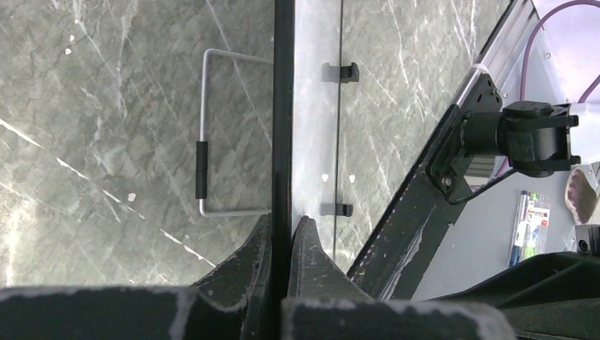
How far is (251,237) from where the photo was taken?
11.4 centimetres

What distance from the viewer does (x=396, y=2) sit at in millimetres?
466

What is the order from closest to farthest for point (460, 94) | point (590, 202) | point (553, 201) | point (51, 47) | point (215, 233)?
point (51, 47) < point (215, 233) < point (460, 94) < point (553, 201) < point (590, 202)

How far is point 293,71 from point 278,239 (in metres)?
0.050

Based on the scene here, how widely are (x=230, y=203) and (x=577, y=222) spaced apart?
82.2 cm

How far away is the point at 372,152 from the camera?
46.0 cm

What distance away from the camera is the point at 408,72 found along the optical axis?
48.6cm

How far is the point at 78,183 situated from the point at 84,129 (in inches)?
1.68

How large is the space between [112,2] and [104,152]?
0.120m

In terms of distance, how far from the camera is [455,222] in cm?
56.0

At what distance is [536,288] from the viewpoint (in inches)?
6.44

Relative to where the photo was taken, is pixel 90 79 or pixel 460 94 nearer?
pixel 90 79

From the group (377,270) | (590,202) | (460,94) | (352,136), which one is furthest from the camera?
(590,202)

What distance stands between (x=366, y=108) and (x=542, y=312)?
13.13 inches

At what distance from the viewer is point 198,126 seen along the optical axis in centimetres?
34.0

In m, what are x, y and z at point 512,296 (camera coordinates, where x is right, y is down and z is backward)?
(0.105, 0.062, -0.178)

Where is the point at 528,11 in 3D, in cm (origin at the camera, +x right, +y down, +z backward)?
(39.7, -27.5, -63.8)

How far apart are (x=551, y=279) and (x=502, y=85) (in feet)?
1.745

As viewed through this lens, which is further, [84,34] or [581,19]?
[581,19]

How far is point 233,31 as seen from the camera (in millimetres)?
353

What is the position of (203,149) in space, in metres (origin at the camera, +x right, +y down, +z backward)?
(-0.089, -0.019, -0.343)

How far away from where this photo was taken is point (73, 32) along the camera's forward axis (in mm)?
283

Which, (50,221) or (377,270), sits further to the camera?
(377,270)
